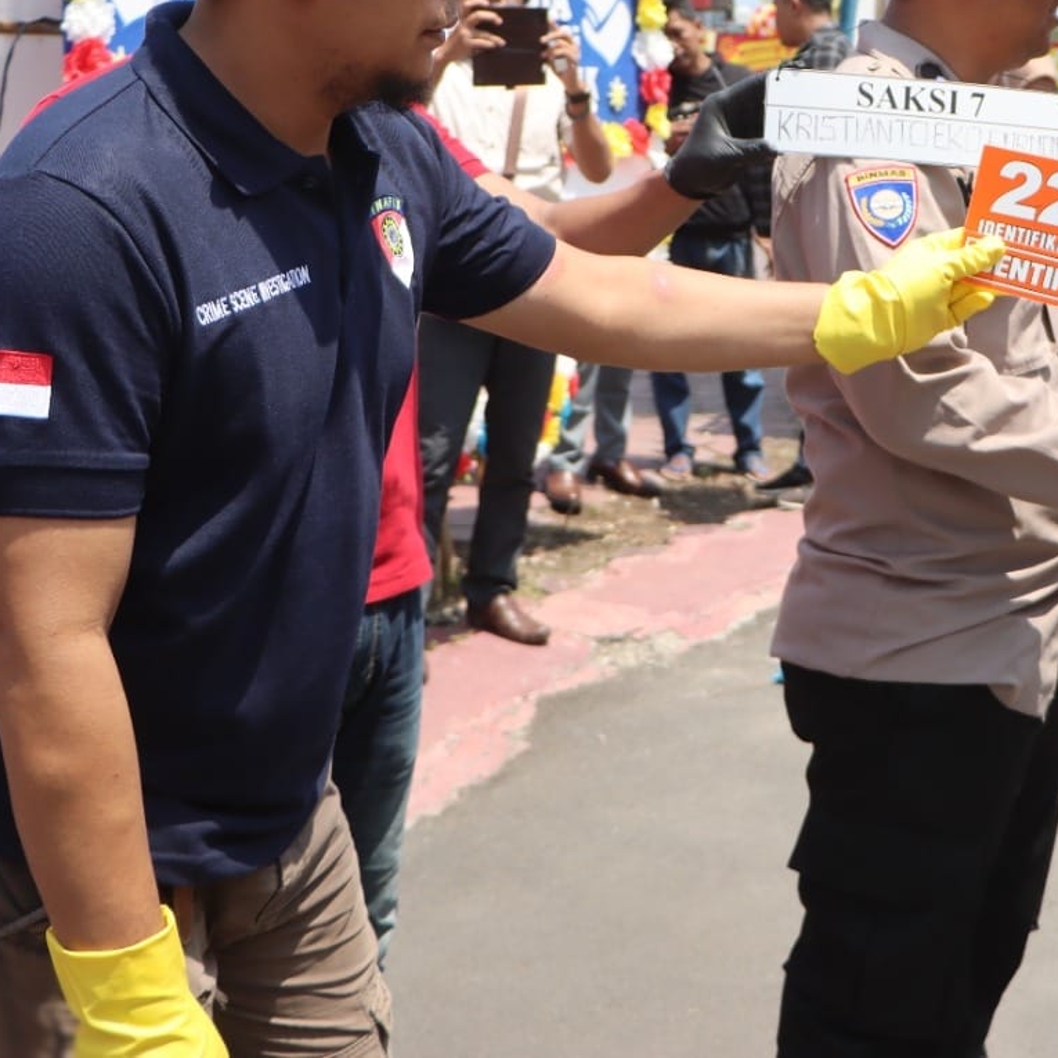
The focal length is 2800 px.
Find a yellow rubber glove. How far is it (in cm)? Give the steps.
Pixel: (905, 299)
Edges: (818, 346), (1001, 246)
Span in the image = √((1001 - 818)² + (346 - 246)²) = 209 px
Actual span ≈ 20.8 cm
Depth = focal length · actual span / span in the image = 2800 · 20.8 / 209 = 278.7 cm
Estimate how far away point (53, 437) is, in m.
2.308
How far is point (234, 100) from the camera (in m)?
2.496
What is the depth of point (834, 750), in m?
2.991
